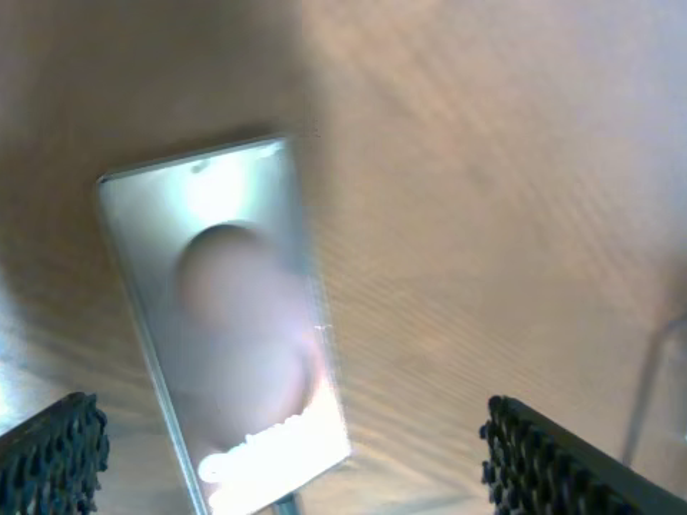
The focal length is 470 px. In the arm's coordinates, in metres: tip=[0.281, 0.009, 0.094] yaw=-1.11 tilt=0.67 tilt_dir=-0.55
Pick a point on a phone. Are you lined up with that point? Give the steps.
Phone: at (202, 209)
Going straight down, the gripper lands at: (155, 316)
Offset right in the picture ≈ 0.017 m
Offset up in the picture ≈ 0.042 m
Picture right, in the arm's axes = (cos(yaw), sin(yaw)) = (cos(-1.11), sin(-1.11)) = (0.445, -0.896)
Picture up, in the arm's axes = (-sin(yaw), cos(yaw)) = (0.896, 0.445)
Move = offset right · picture right + offset up · picture up = 0.017 · (0.445, -0.896) + 0.042 · (0.896, 0.445) = (0.045, 0.003) m
New position = tip + move = (0.281, 0.009) + (0.045, 0.003) = (0.326, 0.012) m
Length of the move = √(0.045² + 0.003²) = 0.045 m
Lined up (within 0.02 m)? 0.045 ≥ 0.02, so no
